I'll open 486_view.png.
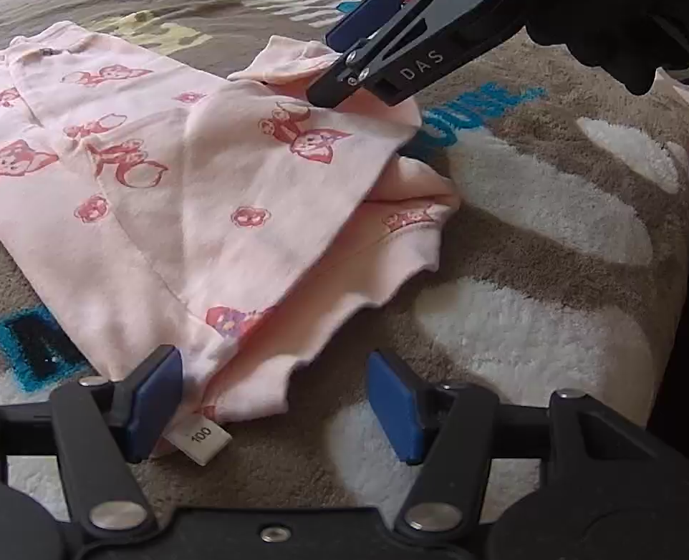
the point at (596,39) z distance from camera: 196 millimeters
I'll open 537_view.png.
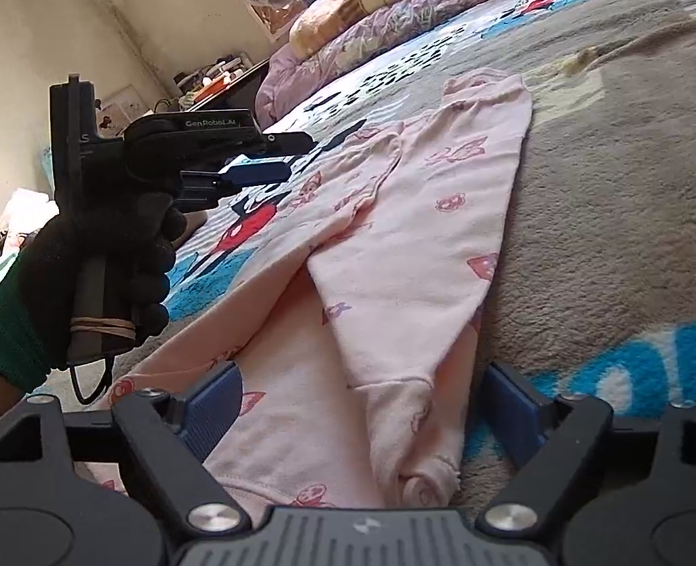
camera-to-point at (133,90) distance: 2185 millimeters
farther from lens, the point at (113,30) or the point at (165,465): the point at (113,30)
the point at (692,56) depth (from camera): 218 millimeters
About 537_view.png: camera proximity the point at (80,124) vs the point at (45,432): the point at (45,432)
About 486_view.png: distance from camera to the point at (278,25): 398 millimeters
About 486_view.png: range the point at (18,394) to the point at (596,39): 256 millimeters
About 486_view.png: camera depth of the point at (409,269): 195 millimeters
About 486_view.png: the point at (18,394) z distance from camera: 137 millimeters
